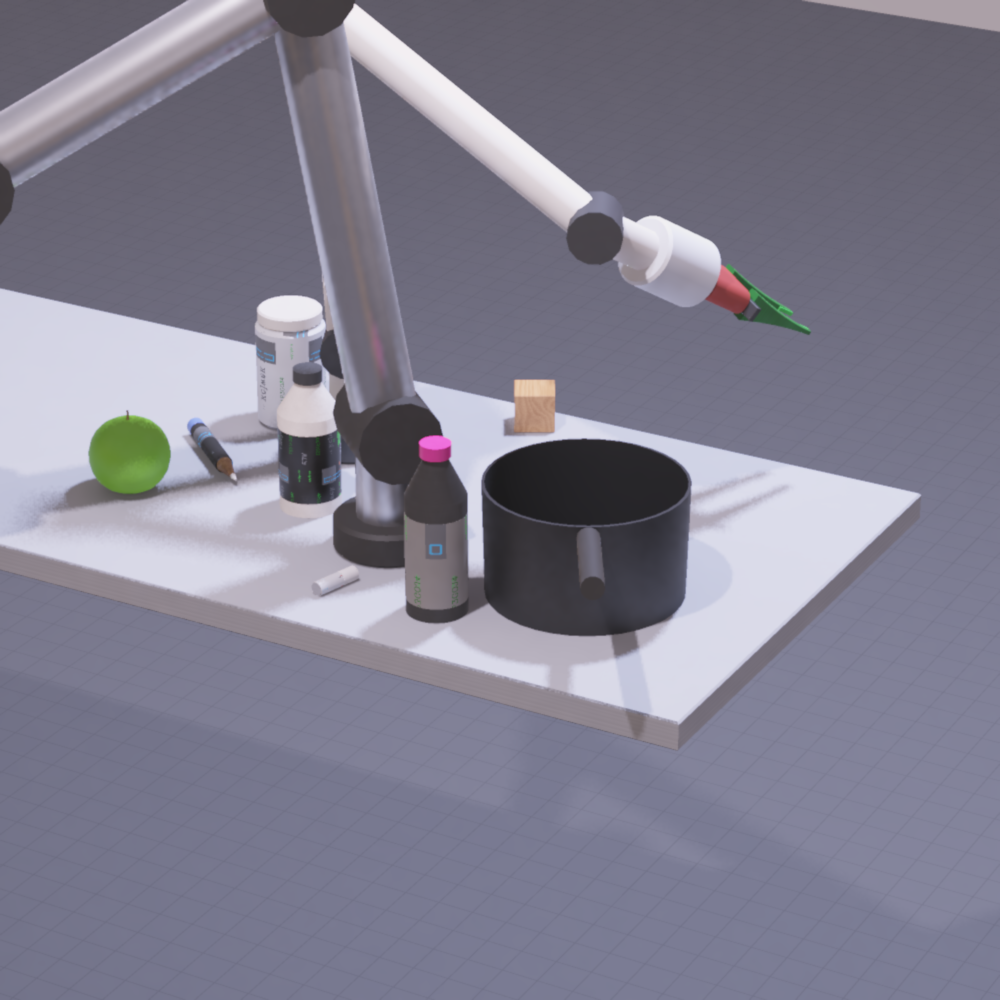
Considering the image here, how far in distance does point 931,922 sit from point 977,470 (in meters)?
1.396

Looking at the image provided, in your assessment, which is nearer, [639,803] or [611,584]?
[611,584]

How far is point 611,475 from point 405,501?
9.68 inches

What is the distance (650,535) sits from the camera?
3.245m

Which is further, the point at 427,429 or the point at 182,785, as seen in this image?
the point at 182,785

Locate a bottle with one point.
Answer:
[308,447]

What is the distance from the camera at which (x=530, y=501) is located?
340.7cm

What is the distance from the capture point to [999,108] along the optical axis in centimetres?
735.0

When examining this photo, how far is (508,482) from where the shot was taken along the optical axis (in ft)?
11.087

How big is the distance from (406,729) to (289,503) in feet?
4.762

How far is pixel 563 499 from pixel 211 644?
1811mm

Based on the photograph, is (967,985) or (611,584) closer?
(611,584)

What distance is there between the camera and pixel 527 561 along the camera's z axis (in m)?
3.256

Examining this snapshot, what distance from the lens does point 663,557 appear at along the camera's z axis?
3269mm

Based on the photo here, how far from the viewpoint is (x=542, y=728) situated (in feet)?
16.146

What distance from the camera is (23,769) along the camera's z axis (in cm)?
481.7

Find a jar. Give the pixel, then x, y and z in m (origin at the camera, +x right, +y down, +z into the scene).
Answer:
(284, 347), at (-0.225, -0.159, 3.648)

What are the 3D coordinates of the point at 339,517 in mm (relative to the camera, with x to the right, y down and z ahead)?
(-157, 17, 3425)

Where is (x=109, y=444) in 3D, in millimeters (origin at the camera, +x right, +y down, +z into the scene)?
(-393, -56, 3514)
